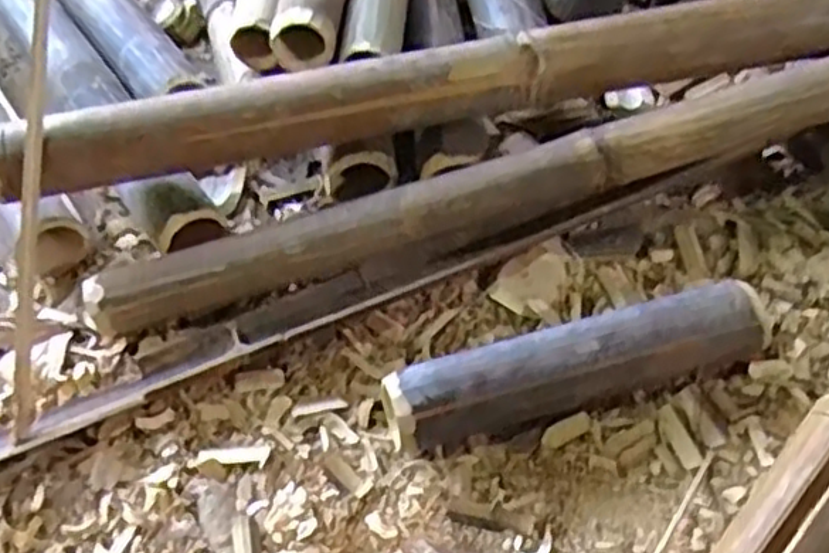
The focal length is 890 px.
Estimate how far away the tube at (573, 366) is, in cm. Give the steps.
Endpoints: (387, 420), (763, 313)
True span ≈ 26.6 cm
Span in pixels = √((763 - 387)² + (420 - 313)²) = 391 px
Depth = focal length × true span / span in pixels = 890 × 26.6 / 391 = 60.5 cm
